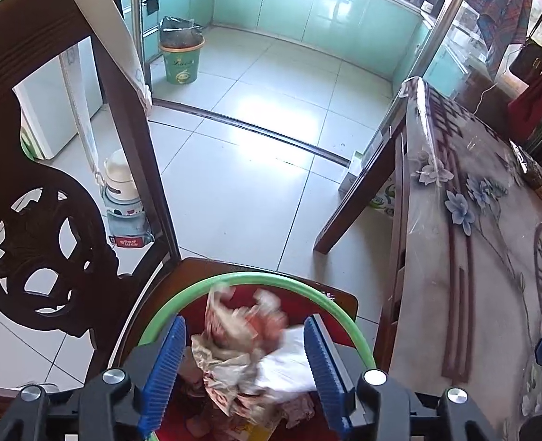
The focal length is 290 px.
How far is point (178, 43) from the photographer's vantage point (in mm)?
1331

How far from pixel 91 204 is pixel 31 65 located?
17.7cm

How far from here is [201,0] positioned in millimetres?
1821

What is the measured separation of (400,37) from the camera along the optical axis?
6.145 ft

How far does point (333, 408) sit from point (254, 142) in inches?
54.77

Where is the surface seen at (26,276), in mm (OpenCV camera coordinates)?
(-234, 48, 204)

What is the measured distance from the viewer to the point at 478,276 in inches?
10.76

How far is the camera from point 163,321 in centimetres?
24.8

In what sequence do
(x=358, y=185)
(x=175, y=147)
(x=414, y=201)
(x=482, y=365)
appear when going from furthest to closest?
(x=175, y=147) > (x=358, y=185) > (x=414, y=201) > (x=482, y=365)

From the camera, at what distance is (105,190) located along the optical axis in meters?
0.418

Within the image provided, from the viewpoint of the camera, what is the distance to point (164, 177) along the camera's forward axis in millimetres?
1172

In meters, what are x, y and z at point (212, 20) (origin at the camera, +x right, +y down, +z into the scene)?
(-0.485, -1.862, 2.188)

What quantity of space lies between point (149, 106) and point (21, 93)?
3.436ft

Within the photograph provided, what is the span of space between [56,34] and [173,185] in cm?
102.1

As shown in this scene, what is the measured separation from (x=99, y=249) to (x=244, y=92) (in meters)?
1.529

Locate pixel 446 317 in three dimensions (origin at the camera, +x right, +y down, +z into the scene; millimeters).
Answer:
(173, 88, 234)

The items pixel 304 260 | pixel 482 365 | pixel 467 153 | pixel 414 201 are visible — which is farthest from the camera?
pixel 304 260

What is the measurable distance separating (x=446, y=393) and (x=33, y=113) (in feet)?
4.665

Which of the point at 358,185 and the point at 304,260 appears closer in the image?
the point at 358,185

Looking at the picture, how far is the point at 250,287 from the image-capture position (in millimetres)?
305

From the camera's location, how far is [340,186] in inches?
52.50

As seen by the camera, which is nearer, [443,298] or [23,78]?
[23,78]

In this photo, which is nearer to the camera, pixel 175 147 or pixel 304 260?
pixel 304 260
